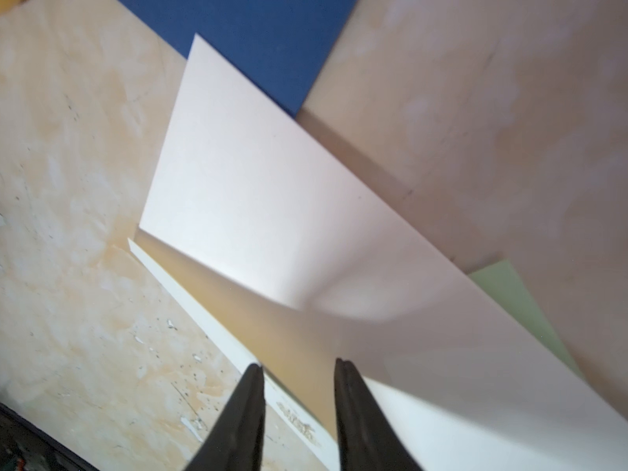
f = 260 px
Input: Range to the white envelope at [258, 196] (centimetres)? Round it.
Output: 10
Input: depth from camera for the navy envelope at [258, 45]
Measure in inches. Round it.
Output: 3
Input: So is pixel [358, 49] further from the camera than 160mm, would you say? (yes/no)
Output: No.
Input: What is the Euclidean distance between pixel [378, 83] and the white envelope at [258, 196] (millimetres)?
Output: 54
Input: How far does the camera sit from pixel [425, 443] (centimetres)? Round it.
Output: 11
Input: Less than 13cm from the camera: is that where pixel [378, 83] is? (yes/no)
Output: Yes.
